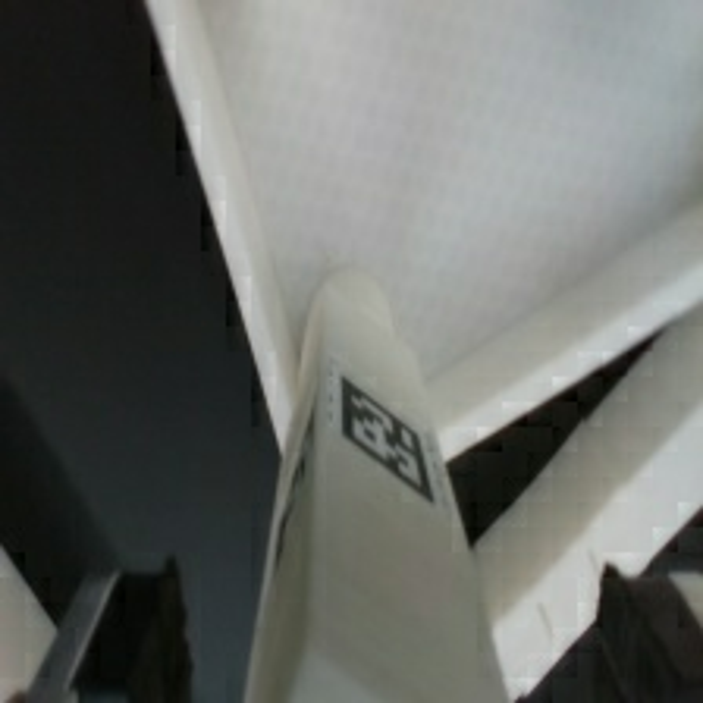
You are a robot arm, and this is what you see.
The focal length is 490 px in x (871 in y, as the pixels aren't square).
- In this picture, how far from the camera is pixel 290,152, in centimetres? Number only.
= 17.2
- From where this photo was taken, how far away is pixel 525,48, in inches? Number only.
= 6.6
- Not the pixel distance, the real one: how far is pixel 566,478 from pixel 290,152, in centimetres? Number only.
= 12.1
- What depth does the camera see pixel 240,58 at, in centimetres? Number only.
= 16.5
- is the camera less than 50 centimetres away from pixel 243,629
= yes
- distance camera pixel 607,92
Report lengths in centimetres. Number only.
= 17.0
